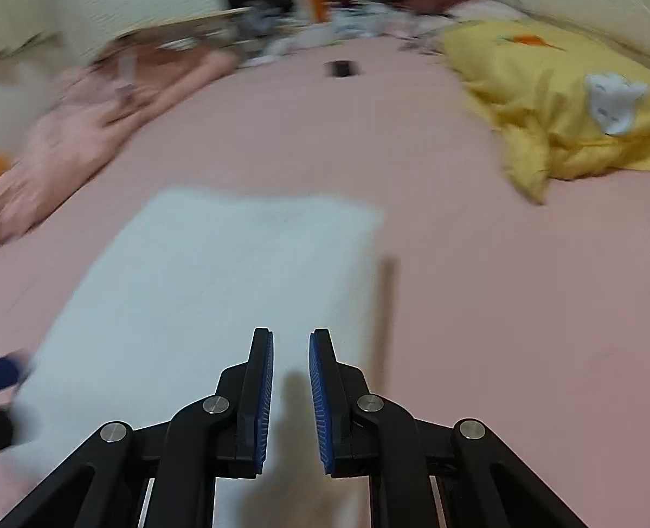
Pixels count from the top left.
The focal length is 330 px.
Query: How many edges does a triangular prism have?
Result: Nine edges
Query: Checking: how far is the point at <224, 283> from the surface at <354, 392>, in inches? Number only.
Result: 5.1
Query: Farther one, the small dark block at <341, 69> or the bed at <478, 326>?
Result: small dark block
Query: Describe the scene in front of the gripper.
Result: A black two-fingered gripper is held over a bed covered in pink fabric, with a pale rectangular sheet or board below it. A yellow pillow-like item lies at the upper right, and a crumpled pink cloth is at the upper left. A small dark object sits toward the far side, near a jumble of other things.
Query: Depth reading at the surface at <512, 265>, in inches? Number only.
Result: 9.0
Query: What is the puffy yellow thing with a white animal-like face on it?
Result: It looks like a yellow pillow or a bundle of padded bedding.
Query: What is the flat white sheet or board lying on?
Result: A pink bedsheet
